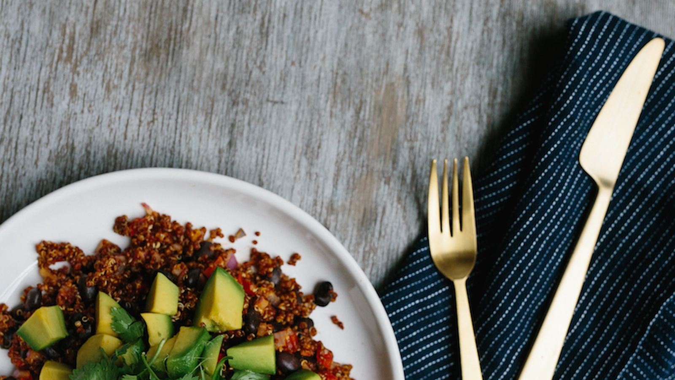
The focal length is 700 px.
Prompt: How far should the jaws open to grab the diced avocado chunk at (220, 303) in millimeters?
Response: 21 millimeters

Prompt: Estimate the gold fork at (455, 254)'s real width, not how big it looks in the image. I need it in millimeters.
Response: 24 millimeters

